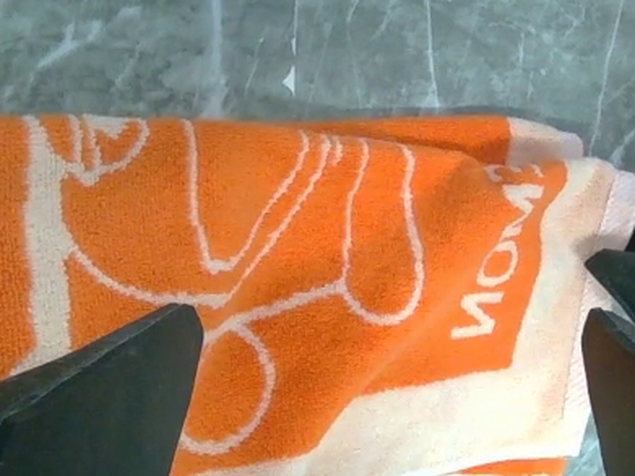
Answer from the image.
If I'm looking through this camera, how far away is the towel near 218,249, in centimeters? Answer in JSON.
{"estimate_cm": 26.5}

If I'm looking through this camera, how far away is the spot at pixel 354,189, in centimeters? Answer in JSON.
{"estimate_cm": 29.4}

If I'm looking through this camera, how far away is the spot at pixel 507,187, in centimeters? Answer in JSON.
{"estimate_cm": 31.6}

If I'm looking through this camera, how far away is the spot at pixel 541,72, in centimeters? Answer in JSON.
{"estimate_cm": 37.6}

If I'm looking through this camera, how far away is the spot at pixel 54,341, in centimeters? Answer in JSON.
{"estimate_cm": 22.4}

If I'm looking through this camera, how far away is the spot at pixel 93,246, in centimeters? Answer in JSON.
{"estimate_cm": 23.6}

